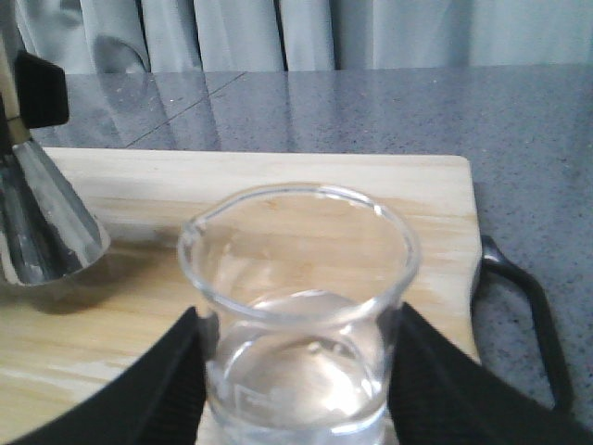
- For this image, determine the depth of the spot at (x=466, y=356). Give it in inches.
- 3.4 inches
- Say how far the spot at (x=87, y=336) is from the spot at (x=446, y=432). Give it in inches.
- 5.3 inches
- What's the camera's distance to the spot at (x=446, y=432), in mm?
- 73 millimeters
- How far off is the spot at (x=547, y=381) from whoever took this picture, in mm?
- 149 millimeters
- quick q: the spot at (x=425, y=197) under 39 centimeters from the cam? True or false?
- true
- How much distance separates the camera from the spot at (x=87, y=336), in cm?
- 16.3 centimeters
